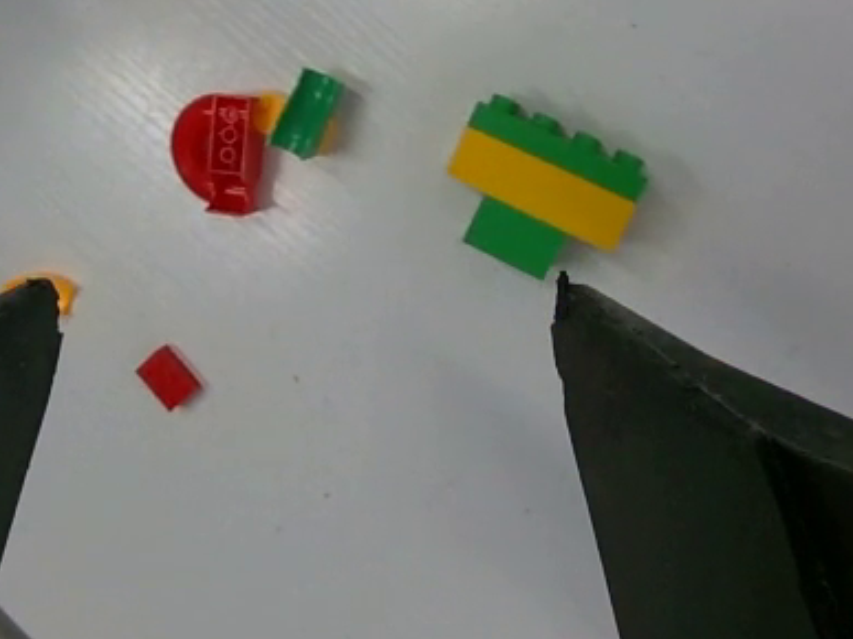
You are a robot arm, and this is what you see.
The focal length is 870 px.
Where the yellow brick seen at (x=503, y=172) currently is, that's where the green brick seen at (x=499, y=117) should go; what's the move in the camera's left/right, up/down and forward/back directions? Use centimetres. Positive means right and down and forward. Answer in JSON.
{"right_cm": 0, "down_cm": 2, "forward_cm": 0}
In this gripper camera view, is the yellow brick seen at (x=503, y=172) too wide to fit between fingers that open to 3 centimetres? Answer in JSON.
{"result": false}
